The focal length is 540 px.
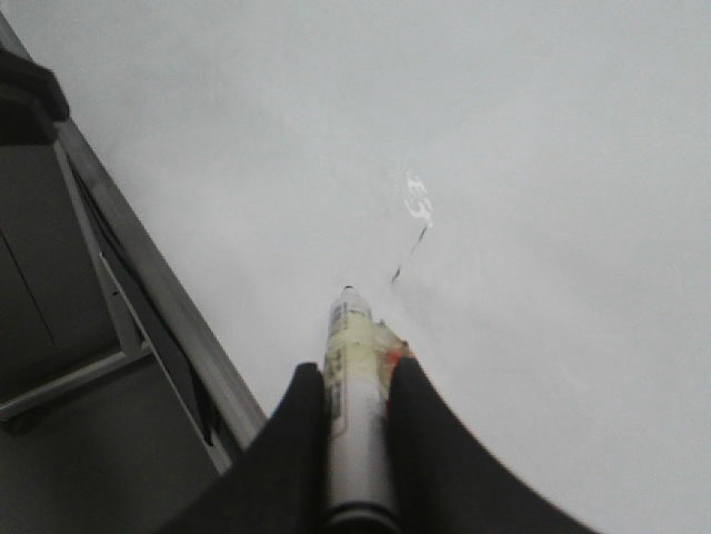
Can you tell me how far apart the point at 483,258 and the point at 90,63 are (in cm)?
38.2

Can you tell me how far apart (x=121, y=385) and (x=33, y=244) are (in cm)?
45.7

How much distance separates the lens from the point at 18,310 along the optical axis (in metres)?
0.989

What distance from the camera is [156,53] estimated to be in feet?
1.294

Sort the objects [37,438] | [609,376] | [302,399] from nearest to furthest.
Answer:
[302,399]
[609,376]
[37,438]

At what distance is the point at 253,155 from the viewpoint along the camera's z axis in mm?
314

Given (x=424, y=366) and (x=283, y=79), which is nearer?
(x=424, y=366)

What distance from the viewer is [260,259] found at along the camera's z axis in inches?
11.60

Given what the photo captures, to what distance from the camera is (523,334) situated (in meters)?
0.210

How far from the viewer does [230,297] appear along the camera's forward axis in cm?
30.3

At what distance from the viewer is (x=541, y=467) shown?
0.198 meters

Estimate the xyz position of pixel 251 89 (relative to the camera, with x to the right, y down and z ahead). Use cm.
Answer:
(-6.5, -9.9, 32.7)

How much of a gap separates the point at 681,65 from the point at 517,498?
18.9 cm

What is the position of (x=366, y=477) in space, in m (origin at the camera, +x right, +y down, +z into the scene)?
(0.001, 0.036, 0.089)

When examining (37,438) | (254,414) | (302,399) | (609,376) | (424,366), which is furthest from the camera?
(37,438)

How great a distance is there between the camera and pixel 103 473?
1101mm

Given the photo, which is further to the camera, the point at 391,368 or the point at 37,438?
the point at 37,438

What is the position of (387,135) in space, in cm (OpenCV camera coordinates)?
(1.3, -5.8, 26.4)

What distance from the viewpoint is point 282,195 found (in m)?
0.294

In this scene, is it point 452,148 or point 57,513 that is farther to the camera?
point 57,513

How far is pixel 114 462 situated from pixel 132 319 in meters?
0.288

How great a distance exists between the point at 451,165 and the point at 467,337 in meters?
0.076

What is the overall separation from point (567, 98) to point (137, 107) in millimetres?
304
